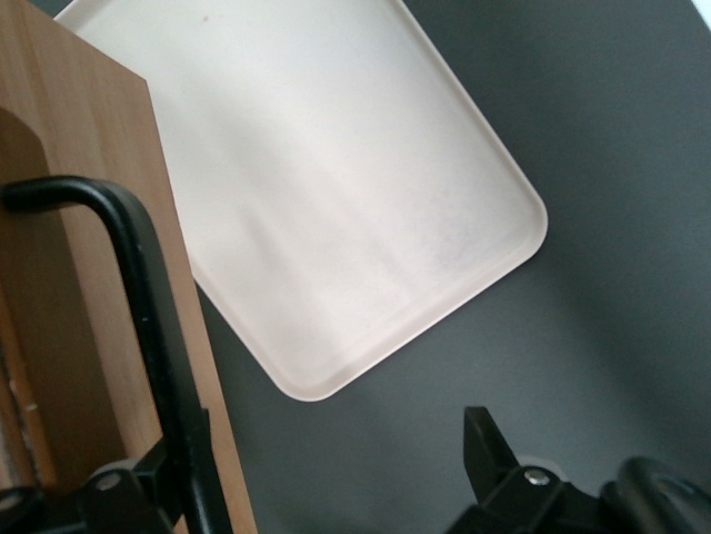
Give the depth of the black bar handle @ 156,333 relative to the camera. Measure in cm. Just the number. 10.8
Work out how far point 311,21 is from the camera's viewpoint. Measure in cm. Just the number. 33.7
